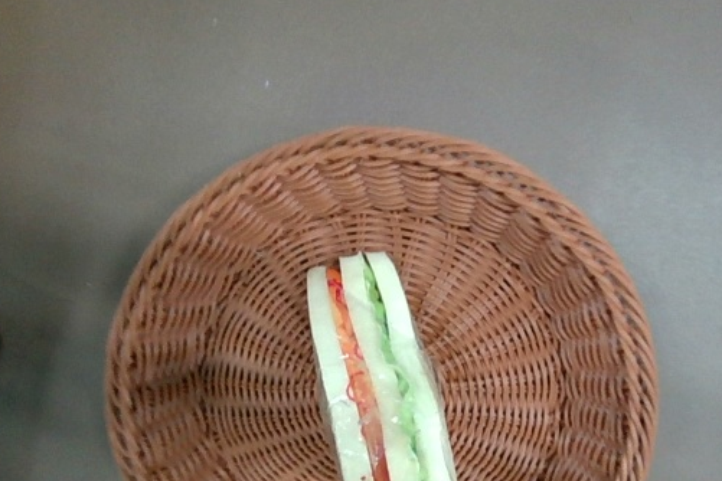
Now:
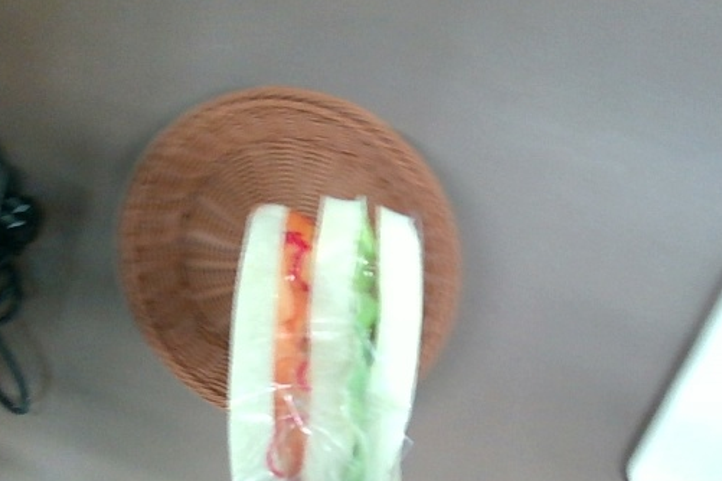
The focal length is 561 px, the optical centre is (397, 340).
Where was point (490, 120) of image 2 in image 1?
[672, 169]
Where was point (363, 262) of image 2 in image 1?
moved
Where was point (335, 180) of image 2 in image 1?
[441, 269]
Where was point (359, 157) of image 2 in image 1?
[480, 233]
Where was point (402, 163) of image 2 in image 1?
[569, 236]
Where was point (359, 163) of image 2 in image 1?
[479, 241]
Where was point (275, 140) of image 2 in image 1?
[350, 213]
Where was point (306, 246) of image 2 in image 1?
moved
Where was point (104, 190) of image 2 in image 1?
[90, 300]
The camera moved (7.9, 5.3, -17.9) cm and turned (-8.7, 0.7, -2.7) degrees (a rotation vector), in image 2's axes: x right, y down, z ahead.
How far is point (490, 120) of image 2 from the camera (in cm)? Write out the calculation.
In image 1: (672, 169)
Lens distortion: small
Without the rotation = (672, 169) rotated by (8.7, -0.7, 2.7) degrees = (690, 86)
Shift in x = 690 - 490 = 200 px
Pixels from centre = 690 - 397 = 293 px
Depth = (focal length × move right - pixels from centre × move ahead) / shift = (561 × 7.9 - 293 × (-17.9)) / 200 = (4431.9 - (-5244.7)) / 200 = 9676.6 / 200 = 48.4 cm
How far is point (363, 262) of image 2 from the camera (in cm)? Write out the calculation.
In image 1: it moved, so can't triangulate
Depth by eye ≈ 13.5 cm
